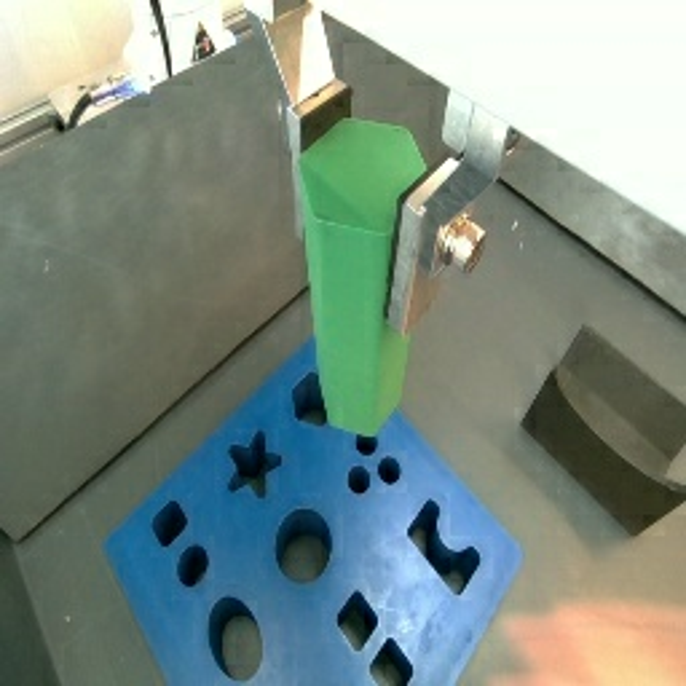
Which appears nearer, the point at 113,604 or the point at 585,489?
the point at 113,604

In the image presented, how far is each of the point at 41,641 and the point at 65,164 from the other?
286 mm

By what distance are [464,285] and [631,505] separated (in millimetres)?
239

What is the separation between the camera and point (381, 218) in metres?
0.122

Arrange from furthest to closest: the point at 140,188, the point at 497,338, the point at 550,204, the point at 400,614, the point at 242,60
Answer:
the point at 550,204 → the point at 497,338 → the point at 242,60 → the point at 140,188 → the point at 400,614

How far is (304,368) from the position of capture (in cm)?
38.9

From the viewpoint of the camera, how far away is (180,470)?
0.342 metres

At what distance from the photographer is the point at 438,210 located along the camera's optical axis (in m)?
0.109

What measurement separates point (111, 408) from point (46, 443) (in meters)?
0.053

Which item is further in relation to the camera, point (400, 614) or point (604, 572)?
point (604, 572)

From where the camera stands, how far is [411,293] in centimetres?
12.6

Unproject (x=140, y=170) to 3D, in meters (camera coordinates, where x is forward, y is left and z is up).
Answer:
(0.377, 0.175, 0.119)

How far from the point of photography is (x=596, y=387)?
425 mm

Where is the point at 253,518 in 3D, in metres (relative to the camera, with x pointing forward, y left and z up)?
(0.324, 0.063, -0.100)

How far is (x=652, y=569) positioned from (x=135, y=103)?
1.792ft

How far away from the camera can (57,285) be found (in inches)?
13.63

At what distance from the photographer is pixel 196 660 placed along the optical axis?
0.279m

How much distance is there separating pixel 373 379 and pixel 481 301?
36.9cm

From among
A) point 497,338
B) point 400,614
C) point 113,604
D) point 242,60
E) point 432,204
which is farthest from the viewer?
point 497,338

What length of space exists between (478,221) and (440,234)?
19.24 inches

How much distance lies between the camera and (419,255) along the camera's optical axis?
0.116 metres

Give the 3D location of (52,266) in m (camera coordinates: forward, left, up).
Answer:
(0.342, 0.233, 0.049)

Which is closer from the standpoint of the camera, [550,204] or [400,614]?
[400,614]
